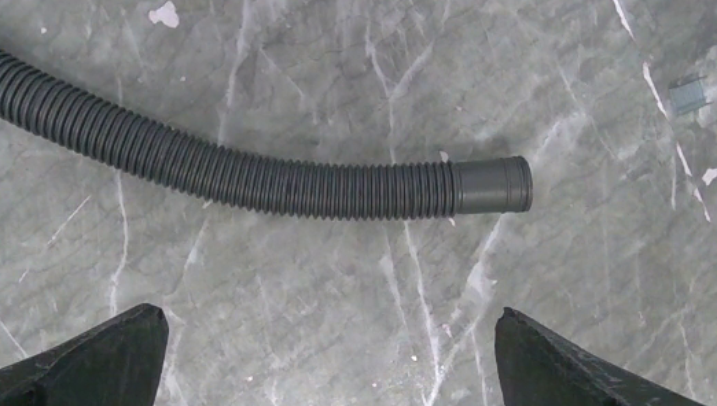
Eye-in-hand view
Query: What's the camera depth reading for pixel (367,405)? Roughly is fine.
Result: 28 cm.
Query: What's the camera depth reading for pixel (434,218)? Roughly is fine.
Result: 28 cm.
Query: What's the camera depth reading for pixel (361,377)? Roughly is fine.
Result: 28 cm.
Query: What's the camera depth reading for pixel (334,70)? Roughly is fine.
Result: 27 cm.
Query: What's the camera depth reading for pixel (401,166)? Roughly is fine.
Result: 25 cm.
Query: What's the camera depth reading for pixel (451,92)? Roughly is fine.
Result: 27 cm.
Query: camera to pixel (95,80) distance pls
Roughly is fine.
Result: 26 cm.
